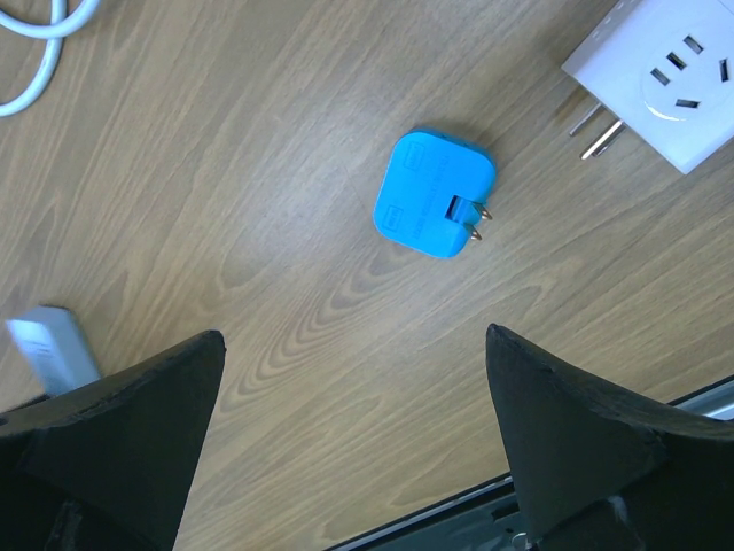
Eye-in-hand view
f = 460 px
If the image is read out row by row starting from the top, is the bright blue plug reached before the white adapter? no
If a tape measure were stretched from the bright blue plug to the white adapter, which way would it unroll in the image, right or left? right
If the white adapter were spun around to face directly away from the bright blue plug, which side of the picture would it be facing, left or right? right
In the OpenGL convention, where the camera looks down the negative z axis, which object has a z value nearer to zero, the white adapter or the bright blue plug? the white adapter
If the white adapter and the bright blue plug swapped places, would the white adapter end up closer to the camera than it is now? no
